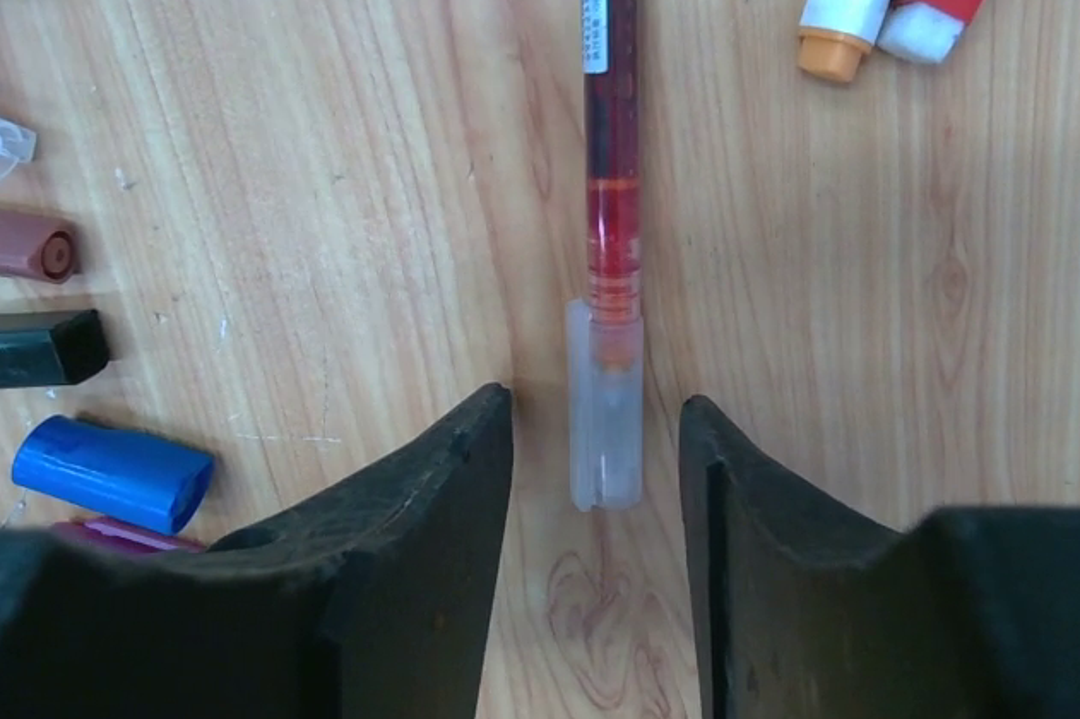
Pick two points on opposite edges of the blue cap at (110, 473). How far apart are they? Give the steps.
Real size ≈ 1.6 cm
Opposite edges: (98, 511), (125, 431)
Size in the image = √((125 - 98)² + (511 - 431)²) = 84 px
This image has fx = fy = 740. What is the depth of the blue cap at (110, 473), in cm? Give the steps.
Depth = focal length · real size / size in the image = 740 · 1.6 / 84 = 14.1 cm
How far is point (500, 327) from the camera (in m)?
0.15
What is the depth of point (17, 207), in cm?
13.7
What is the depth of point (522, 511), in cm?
16.0
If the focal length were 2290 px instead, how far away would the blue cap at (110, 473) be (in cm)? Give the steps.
Depth = focal length · real size / size in the image = 2290 · 1.6 / 84 = 43.6 cm
